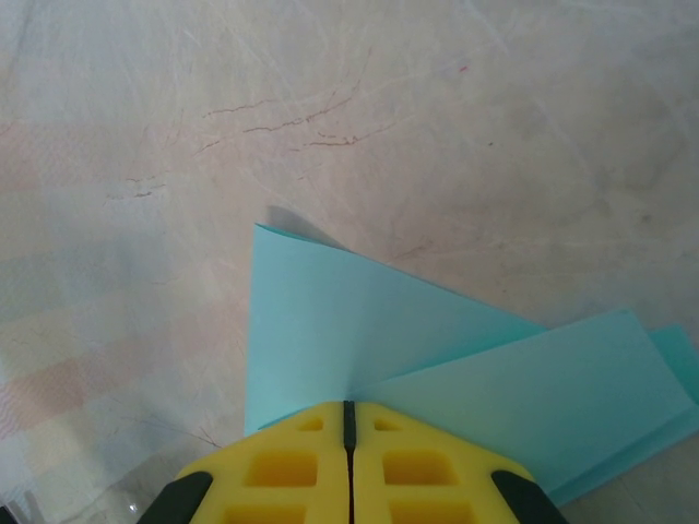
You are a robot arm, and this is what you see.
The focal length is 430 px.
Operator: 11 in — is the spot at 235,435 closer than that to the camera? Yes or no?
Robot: yes
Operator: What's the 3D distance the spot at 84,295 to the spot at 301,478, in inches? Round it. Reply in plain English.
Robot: As the crow flies, the spot at 84,295 to the spot at 301,478 is 5 in.
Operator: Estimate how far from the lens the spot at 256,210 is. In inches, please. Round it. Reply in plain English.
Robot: In this image, the depth of the spot at 256,210 is roughly 4 in.
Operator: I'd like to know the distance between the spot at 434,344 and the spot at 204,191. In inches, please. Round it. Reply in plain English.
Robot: As the crow flies, the spot at 434,344 to the spot at 204,191 is 3 in.
